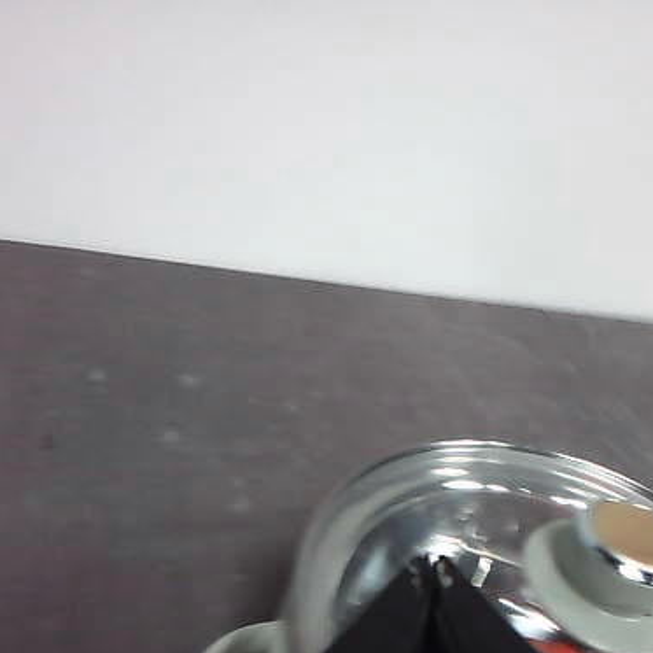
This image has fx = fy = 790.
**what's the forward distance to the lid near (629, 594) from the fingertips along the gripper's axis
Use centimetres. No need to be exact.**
13 cm

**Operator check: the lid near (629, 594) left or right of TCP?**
Right

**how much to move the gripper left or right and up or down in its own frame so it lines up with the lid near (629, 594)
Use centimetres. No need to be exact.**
7 cm right, 8 cm down

